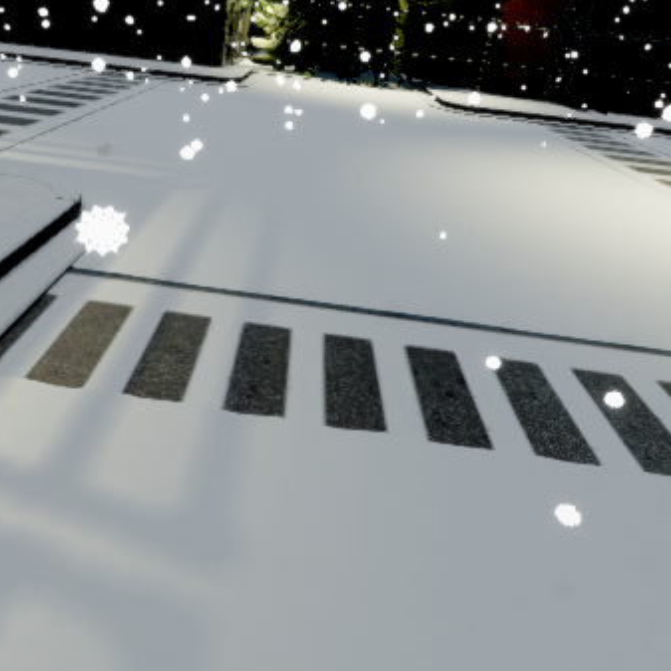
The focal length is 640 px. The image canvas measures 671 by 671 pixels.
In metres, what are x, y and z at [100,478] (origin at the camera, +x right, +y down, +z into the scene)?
(-1.33, 0.79, 3.51)

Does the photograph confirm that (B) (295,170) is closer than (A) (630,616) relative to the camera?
No

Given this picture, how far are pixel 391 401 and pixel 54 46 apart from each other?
1021 inches

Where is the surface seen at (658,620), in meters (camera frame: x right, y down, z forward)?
(1.50, 1.33, 3.49)

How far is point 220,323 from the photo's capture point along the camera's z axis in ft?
17.9

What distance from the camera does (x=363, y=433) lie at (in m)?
4.38

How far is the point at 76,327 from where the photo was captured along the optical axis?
4970 mm

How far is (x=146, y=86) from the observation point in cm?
1880

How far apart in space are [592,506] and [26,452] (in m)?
3.33

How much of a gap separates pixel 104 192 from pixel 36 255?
2730mm

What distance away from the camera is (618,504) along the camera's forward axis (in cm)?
424

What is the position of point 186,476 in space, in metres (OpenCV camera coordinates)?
(-0.87, 0.79, 3.65)

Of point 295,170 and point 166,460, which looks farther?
point 295,170

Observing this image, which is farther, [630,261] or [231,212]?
[630,261]

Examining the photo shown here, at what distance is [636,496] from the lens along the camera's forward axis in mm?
4338

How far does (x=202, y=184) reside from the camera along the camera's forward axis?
30.7 feet

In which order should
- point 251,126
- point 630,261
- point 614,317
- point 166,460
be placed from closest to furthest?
point 166,460
point 614,317
point 630,261
point 251,126

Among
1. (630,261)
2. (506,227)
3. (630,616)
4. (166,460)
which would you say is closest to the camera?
(630,616)

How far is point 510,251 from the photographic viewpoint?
852cm

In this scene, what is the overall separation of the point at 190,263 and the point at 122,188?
2.90 meters

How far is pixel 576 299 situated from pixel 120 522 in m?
5.63

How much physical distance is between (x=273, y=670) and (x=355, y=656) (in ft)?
1.19

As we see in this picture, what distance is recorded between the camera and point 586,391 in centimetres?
553
